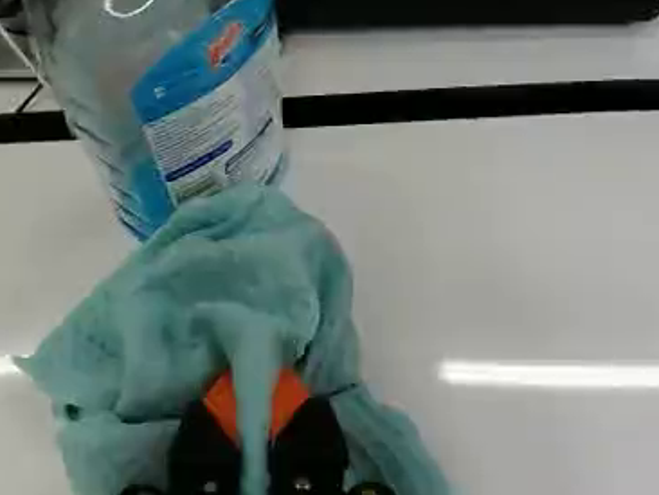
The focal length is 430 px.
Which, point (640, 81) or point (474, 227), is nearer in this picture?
point (474, 227)

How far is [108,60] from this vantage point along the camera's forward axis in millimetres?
167

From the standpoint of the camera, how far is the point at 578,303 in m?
0.25

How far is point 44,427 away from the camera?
0.18 metres

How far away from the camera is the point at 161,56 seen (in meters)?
0.17

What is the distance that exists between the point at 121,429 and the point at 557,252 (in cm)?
24.6

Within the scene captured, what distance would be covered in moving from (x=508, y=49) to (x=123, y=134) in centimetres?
30.7

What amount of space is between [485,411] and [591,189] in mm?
164

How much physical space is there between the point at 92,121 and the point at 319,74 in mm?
206

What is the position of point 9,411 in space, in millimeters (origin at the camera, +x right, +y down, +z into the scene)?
(-161, 82, 184)

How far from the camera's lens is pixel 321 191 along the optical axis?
0.29m

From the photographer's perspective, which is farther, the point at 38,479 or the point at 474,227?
the point at 474,227

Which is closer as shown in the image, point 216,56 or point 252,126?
point 216,56

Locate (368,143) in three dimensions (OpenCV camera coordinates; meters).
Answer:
(0.024, -0.069, 0.314)

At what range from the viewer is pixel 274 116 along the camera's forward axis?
24.6 centimetres

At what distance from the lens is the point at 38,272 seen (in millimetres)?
234

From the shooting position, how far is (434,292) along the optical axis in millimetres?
248
